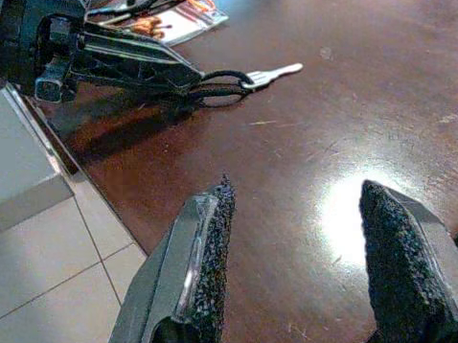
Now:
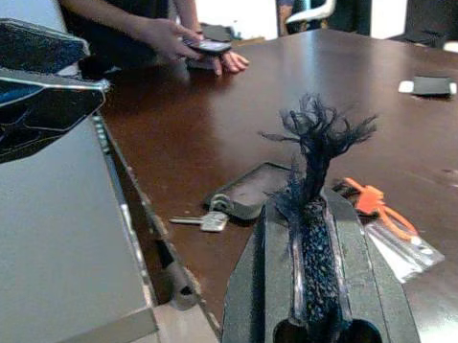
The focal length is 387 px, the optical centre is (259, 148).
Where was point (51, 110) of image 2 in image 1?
out of view
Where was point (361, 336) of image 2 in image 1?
on the gripper
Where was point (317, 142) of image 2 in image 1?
moved
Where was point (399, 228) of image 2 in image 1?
[199, 3]
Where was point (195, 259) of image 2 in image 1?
hidden
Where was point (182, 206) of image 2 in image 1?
hidden
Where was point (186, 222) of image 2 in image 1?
hidden
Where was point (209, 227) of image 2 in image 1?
hidden
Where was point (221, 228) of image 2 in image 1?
hidden
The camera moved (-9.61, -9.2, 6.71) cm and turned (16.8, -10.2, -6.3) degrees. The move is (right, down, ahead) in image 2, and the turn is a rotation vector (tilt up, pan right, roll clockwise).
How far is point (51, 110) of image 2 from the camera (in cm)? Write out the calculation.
In image 1: out of view, so can't triangulate
Estimated depth ≈ 12.9 cm
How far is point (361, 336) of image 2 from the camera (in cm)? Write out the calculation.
In image 1: it moves with the camera, so can't triangulate
Estimated depth ≈ 6.7 cm
